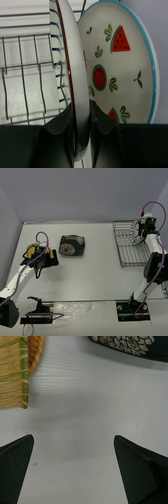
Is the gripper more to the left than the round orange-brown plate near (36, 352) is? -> no
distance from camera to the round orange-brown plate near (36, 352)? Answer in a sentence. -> Relative to the camera, the round orange-brown plate near (36, 352) sits at a depth of 19.5 cm.
